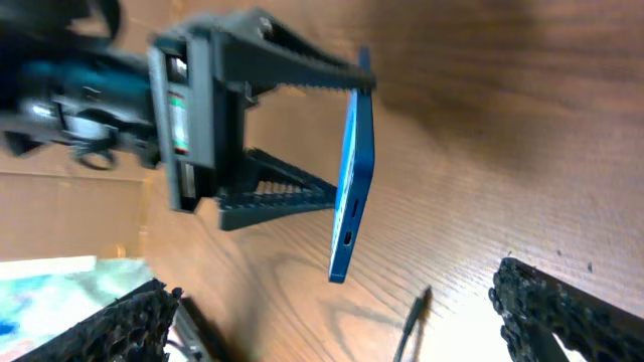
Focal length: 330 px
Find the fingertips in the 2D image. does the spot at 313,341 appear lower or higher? lower
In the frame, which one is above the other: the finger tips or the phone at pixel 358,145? the phone at pixel 358,145
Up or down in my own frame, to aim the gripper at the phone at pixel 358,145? up
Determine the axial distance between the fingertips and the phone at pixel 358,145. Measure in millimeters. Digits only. 45
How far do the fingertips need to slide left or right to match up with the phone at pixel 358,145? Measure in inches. right by 0.6
